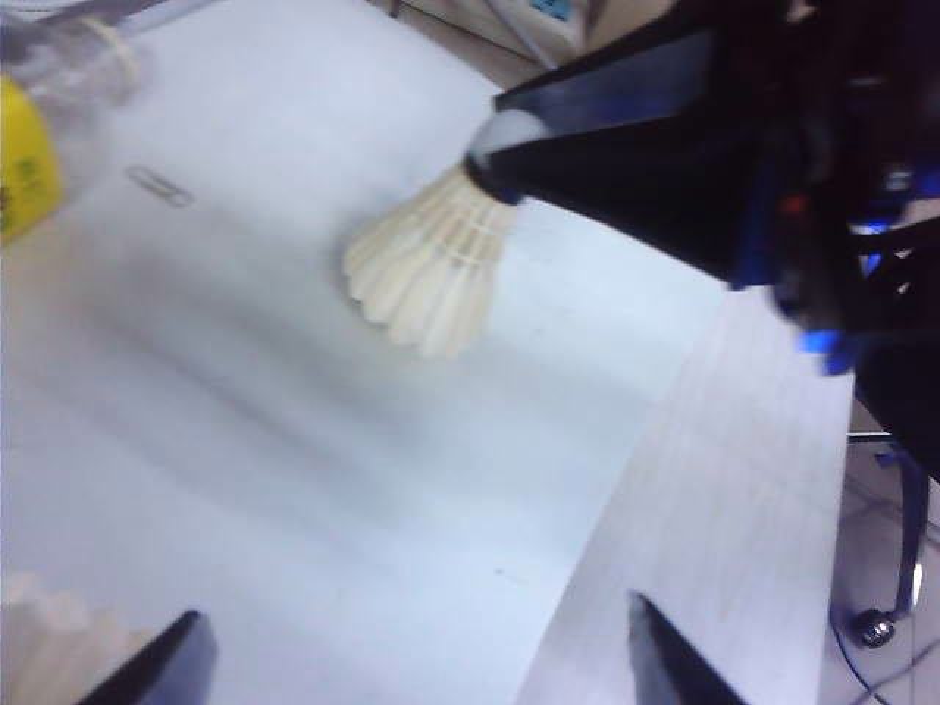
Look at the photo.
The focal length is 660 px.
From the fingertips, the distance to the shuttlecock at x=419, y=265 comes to 174 mm.
